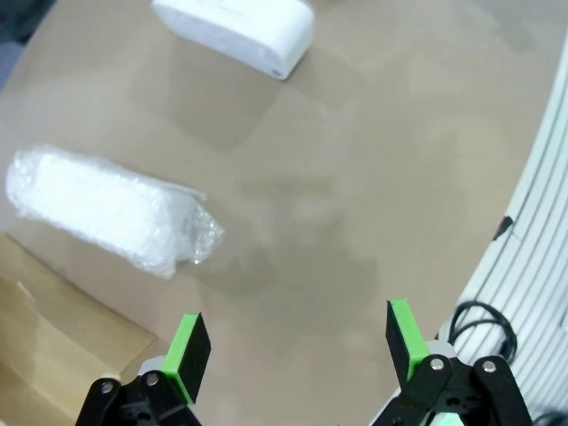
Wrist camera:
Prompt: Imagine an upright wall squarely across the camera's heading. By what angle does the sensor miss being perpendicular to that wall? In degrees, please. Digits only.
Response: 2

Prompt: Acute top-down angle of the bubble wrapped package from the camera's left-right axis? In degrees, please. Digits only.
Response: 20

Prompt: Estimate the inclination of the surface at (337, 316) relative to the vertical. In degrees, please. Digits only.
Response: 90

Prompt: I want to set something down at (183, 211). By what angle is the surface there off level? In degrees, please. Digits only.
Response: 86

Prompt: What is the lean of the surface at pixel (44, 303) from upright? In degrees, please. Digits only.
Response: 3

